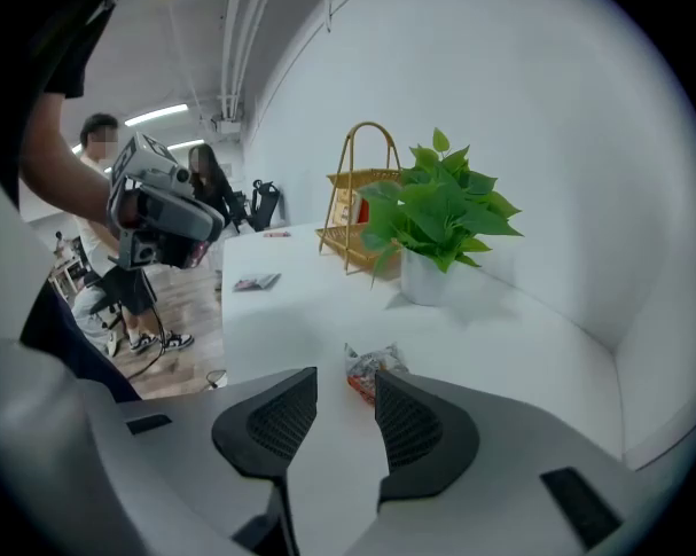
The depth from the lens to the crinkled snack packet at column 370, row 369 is 17 cm.
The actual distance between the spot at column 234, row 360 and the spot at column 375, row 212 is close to 28 cm.
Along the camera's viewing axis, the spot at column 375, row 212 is 22 cm out.
